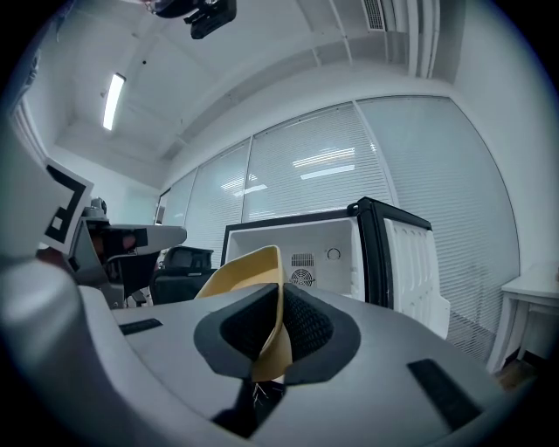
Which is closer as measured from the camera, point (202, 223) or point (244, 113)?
point (202, 223)

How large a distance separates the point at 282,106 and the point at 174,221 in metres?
2.250

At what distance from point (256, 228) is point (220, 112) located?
2751 mm

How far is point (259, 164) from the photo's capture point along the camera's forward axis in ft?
3.791

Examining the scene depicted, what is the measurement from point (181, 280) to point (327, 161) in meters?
1.234

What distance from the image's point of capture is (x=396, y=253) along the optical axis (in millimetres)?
199

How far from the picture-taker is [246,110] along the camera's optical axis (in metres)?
1.569

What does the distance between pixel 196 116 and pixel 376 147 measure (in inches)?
113.96

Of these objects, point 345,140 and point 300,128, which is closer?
point 345,140

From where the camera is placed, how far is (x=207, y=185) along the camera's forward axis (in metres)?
1.505

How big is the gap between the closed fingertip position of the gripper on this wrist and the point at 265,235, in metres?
0.293

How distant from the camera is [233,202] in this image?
3.897ft

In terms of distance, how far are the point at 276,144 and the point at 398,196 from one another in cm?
106.0

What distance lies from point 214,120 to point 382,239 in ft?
10.204

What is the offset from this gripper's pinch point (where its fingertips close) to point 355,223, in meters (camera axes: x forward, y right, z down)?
(0.163, 0.172, -0.047)

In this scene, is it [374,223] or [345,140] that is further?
[345,140]

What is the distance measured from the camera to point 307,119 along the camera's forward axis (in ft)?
3.419

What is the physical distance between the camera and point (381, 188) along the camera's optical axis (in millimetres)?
653

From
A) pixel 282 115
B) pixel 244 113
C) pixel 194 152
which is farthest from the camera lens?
pixel 194 152

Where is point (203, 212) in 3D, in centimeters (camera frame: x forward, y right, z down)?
(139.4, -87.9, -10.2)

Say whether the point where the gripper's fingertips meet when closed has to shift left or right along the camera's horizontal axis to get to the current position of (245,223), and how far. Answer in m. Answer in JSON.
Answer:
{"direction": "left", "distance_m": 0.101}

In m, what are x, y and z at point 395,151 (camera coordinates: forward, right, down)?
(0.636, 0.748, -0.456)

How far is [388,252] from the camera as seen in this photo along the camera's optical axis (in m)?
0.195

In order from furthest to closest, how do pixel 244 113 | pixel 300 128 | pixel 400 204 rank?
pixel 244 113 > pixel 300 128 > pixel 400 204

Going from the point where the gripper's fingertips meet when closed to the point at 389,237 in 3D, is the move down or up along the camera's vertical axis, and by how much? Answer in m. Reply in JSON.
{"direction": "up", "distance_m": 0.022}

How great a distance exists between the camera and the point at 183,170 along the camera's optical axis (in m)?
2.100

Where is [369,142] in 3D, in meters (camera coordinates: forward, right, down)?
(0.732, 0.622, -0.547)
